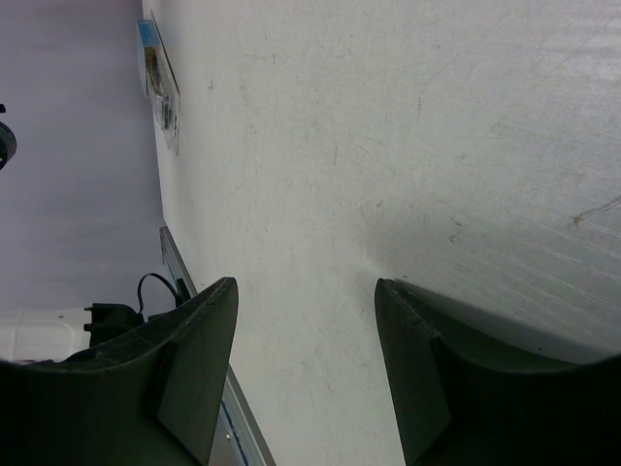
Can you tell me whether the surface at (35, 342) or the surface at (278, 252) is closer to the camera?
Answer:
the surface at (278, 252)
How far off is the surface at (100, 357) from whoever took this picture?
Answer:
7.1 cm
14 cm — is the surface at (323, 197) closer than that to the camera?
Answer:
no
